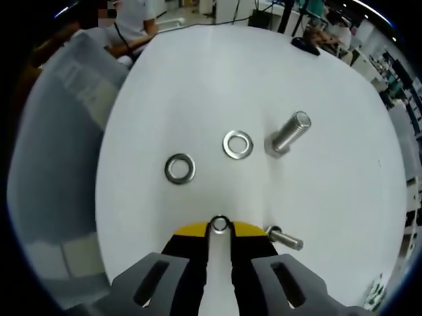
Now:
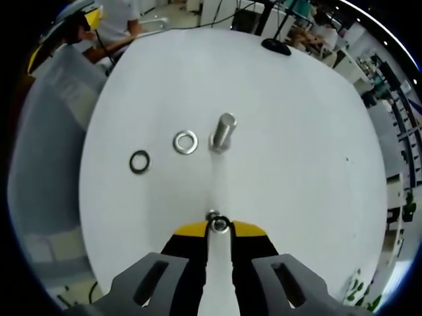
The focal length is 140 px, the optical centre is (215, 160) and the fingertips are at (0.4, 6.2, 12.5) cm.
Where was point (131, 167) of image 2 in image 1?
[166, 174]
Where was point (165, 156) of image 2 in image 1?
[213, 161]
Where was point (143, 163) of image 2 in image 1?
[183, 170]
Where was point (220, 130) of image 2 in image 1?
[289, 129]
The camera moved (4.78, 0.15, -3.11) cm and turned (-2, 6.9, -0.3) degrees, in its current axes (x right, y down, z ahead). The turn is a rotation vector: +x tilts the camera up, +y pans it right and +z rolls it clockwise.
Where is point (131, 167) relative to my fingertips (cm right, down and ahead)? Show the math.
In image 1: (166, 174)
Lens distortion: too large to triangulate
Estimated depth: about 17.4 cm
Right of the camera: about -12.0 cm
Down from the camera: about 1.0 cm
From the fingertips = (right, down, depth) - fingertips = (-12.0, 1.0, 17.4) - (0.4, 6.2, 12.5) = (-12.4, -5.2, 4.9) cm
Between the fingers? no
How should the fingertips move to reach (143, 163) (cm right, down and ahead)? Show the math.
In image 1: (183, 170)
Lens distortion: too large to triangulate
Estimated depth: about 17.9 cm
Right of the camera: about -10.3 cm
Down from the camera: about 0.4 cm
From the fingertips = (right, down, depth) - fingertips = (-10.3, 0.4, 17.9) - (0.4, 6.2, 12.5) = (-10.7, -5.8, 5.4) cm
Between the fingers? no
